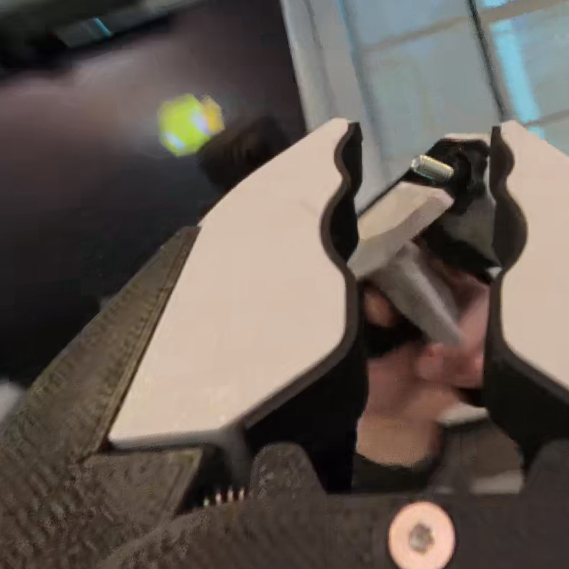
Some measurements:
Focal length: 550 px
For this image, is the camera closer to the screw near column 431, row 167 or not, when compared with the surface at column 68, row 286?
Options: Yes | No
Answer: Yes
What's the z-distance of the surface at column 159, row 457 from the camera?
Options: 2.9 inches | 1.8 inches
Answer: 2.9 inches
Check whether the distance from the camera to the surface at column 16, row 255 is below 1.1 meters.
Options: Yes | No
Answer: No
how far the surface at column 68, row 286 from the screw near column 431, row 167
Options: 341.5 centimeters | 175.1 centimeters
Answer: 175.1 centimeters
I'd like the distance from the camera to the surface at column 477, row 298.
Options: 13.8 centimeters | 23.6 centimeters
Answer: 23.6 centimeters
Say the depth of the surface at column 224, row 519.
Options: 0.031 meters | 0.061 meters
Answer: 0.061 meters
